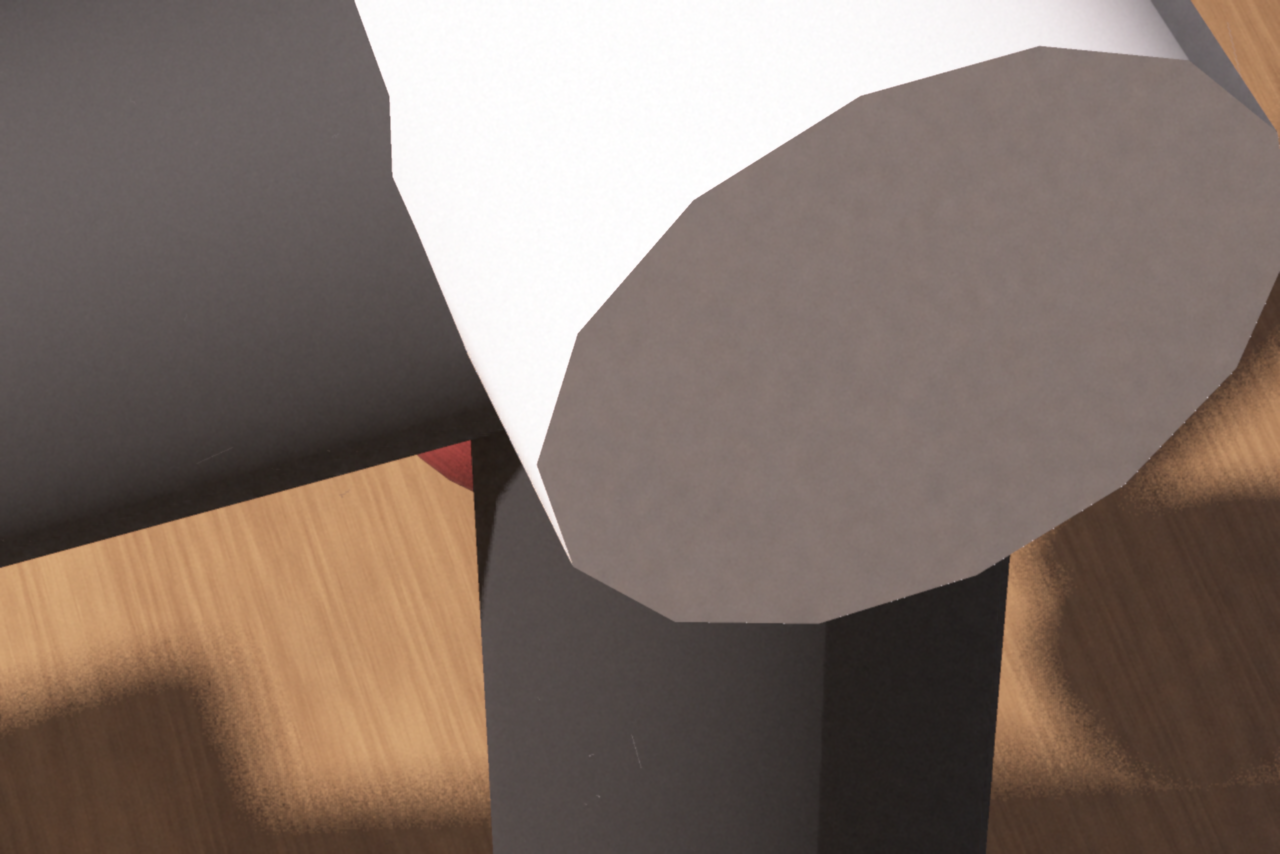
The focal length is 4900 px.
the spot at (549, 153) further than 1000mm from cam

no

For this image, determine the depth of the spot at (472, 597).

The z-distance from the camera to the spot at (472, 597) is 1137mm.

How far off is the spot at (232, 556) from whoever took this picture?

The distance from the camera to the spot at (232, 556) is 1144mm.

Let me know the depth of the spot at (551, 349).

The distance between the lens and the spot at (551, 349) is 540mm.

